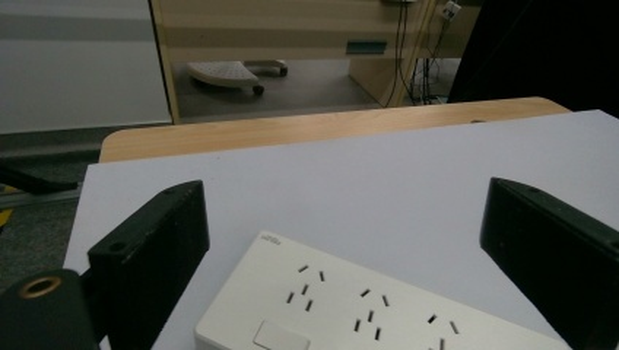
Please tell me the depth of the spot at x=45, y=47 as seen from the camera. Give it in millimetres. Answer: I'd say 1063 mm.
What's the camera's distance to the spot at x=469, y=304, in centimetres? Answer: About 23.8 cm from the camera.
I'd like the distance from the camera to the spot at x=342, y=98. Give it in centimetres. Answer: About 184.7 cm from the camera.
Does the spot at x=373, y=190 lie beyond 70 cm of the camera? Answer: Nope.
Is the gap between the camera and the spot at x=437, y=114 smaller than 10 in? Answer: Nope.
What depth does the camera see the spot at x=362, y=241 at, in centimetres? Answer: Roughly 27.4 cm from the viewpoint.
